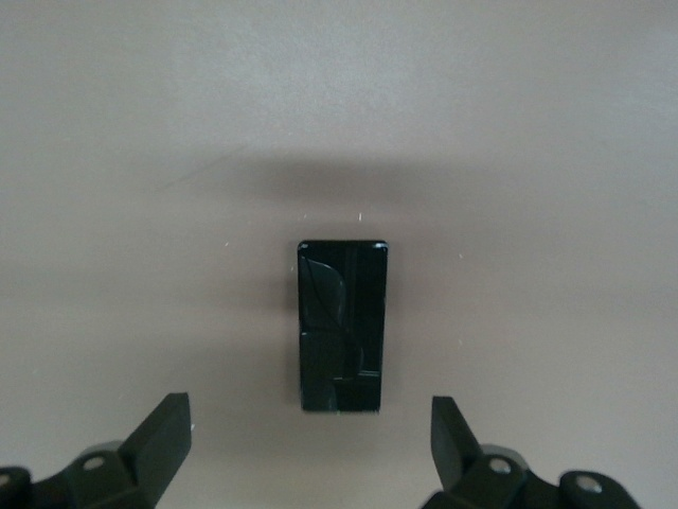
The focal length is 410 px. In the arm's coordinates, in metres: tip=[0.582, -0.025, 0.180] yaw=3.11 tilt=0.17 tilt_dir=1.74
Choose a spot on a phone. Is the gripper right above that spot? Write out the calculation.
Phone: pixel (342, 273)
Going straight down, the gripper lands at: (318, 270)
Error right in the image ≈ 0.020 m
Error up in the image ≈ -0.002 m
Image right, in the arm's axes = (cos(yaw), sin(yaw)) = (cos(3.11), sin(3.11)) = (-1.000, 0.032)
Image up, in the arm's axes = (-sin(yaw), cos(yaw)) = (-0.032, -1.000)
Move = error right * image right + error up * image up = 0.020 * (-1.000, 0.032) + (-0.002) * (-0.032, -1.000) = (-0.020, 0.003) m
New position = tip + move = (0.582, -0.025) + (-0.020, 0.003) = (0.562, -0.022) m
Length of the move = sqrt((-0.020)^2 + 0.003^2) = 0.02022 m
Lined up (within 0.02 m)? 0.02022 >= 0.02, so no
